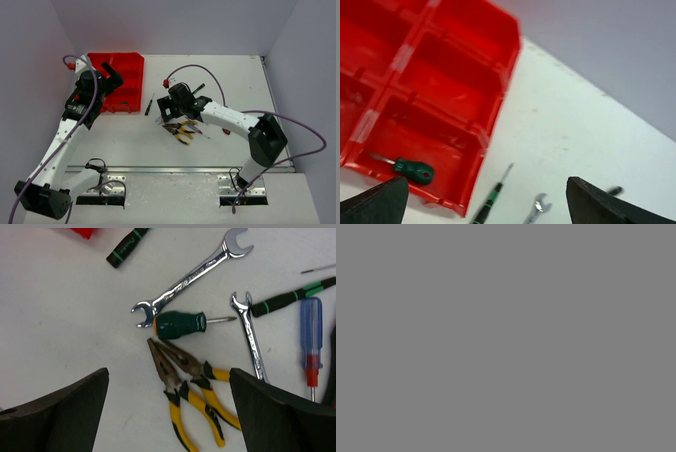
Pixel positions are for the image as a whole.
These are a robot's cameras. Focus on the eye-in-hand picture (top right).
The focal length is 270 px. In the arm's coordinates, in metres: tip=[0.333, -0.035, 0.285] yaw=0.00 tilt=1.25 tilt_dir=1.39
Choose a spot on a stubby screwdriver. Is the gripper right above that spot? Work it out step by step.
Stubby screwdriver: at (411, 170)
Spot straight below the gripper: (402, 218)
Error right in the picture ≈ -0.001 m
Error up in the picture ≈ 0.062 m
Picture right, in the arm's axes = (cos(yaw), sin(yaw)) = (cos(0.00), sin(0.00)) = (1.000, 0.000)
Picture up, in the arm's axes = (-sin(yaw), cos(yaw)) = (0.000, 1.000)
Move = error right * picture right + error up * picture up = -0.001 * (1.000, 0.000) + 0.062 * (0.000, 1.000) = (-0.001, 0.062) m
New position = tip + move = (0.333, -0.035) + (-0.001, 0.062) = (0.332, 0.027) m
Length of the move = sqrt((-0.001)^2 + 0.062^2) = 0.062 m
Lined up (within 0.02 m)? 0.062 >= 0.02, so no
